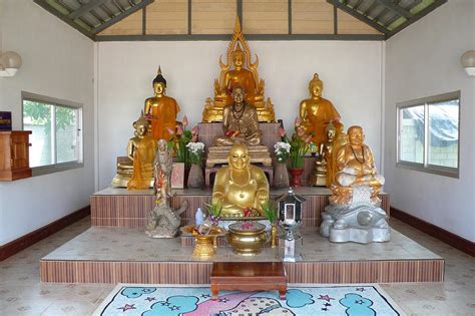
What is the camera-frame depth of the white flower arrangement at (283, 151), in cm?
702.0
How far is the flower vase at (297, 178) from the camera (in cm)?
732.8
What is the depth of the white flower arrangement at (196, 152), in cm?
699.6
